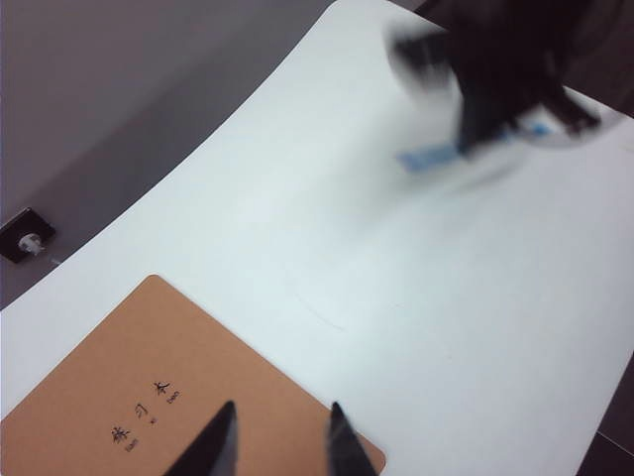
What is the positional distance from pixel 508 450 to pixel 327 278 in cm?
19.7

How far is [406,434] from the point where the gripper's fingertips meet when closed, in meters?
0.285

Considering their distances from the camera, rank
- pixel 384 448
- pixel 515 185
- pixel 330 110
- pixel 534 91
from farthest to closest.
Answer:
pixel 330 110
pixel 515 185
pixel 384 448
pixel 534 91

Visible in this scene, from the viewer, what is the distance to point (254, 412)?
352 mm

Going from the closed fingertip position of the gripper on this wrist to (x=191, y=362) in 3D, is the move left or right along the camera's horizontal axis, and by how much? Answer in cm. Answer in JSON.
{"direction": "left", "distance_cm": 10.1}

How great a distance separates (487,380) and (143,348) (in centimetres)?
28.5

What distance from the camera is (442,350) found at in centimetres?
37.7

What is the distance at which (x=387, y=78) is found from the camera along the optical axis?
522mm

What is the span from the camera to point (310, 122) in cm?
49.5

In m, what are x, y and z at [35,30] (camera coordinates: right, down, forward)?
(-0.397, -0.286, 0.614)

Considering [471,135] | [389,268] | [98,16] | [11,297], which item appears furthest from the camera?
[11,297]

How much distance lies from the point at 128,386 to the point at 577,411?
14.02 inches

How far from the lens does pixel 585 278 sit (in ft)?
1.329

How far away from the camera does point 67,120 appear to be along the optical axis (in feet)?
2.422

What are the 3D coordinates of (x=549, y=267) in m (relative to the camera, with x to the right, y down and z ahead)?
(0.203, 0.025, 0.410)

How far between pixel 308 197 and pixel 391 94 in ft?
0.540

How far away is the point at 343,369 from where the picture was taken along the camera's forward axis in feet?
1.217

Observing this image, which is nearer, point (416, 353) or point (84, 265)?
point (416, 353)

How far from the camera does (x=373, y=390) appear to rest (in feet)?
1.190

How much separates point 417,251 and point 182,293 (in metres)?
0.218

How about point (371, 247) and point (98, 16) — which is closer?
point (371, 247)

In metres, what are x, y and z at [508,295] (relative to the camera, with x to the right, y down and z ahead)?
(0.162, 0.049, 0.398)

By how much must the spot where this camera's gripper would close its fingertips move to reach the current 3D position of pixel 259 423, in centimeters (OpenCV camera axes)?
(-4.2, 10.4, 25.3)

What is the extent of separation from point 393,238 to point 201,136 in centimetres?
72.9

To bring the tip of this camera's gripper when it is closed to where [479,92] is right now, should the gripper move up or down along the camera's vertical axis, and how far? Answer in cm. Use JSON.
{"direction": "up", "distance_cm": 14.6}

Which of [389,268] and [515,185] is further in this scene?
[515,185]

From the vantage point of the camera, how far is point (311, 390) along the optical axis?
1.192 feet
